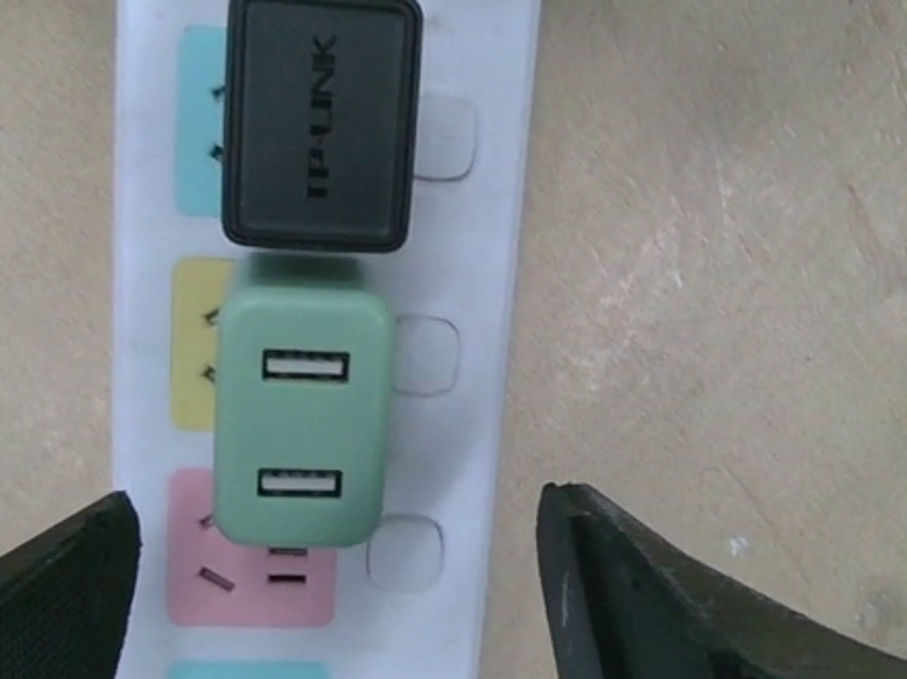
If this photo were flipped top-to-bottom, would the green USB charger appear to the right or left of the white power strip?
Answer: left
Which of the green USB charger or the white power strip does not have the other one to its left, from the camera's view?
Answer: the green USB charger
